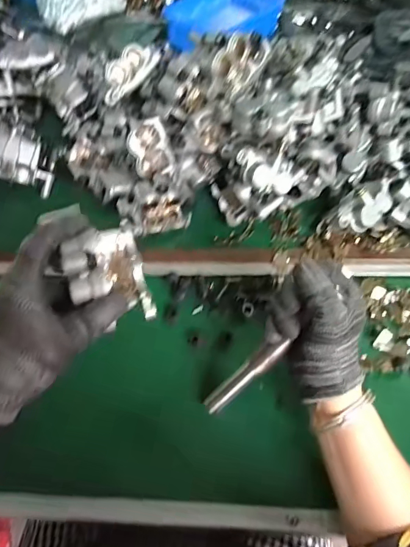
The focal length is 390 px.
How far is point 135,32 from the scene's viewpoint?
2.808 ft

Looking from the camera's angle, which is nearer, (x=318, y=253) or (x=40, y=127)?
(x=318, y=253)

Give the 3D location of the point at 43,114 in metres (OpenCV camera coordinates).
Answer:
(-0.274, -0.269, 0.659)

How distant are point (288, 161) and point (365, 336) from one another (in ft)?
0.76

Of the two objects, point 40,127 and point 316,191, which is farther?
point 40,127

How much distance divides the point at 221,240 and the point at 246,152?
4.68 inches

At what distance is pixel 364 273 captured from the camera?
1.561ft

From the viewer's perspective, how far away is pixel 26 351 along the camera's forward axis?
0.867 feet

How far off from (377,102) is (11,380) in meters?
0.52

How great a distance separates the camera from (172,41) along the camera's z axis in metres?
0.75

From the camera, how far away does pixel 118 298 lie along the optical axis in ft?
1.02

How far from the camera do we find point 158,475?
48.4 cm

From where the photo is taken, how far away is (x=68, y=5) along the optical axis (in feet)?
2.73

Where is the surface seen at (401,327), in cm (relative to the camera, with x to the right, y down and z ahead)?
(22.3, 6.1, 44.1)

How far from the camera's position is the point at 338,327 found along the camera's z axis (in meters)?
0.31

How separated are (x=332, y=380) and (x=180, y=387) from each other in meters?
0.24

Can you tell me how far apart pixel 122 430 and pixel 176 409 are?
7.2 centimetres

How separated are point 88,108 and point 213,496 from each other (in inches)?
23.96

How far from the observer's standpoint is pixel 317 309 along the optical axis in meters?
0.31

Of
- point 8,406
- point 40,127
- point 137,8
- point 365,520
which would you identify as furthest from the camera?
point 137,8

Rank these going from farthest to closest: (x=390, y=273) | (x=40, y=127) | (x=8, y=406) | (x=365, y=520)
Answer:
(x=40, y=127) → (x=390, y=273) → (x=365, y=520) → (x=8, y=406)

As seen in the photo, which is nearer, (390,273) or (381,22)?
(390,273)

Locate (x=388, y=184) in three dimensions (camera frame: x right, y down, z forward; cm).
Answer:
(23.3, -11.3, 49.4)
